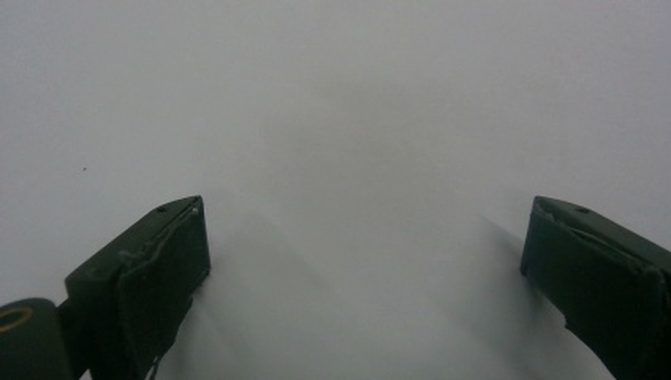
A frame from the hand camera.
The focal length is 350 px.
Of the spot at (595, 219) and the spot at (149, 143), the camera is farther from the spot at (149, 143).
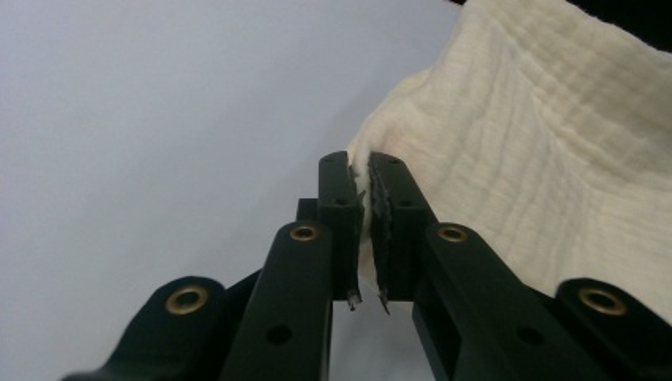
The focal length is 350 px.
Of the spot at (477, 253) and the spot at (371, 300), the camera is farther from the spot at (371, 300).
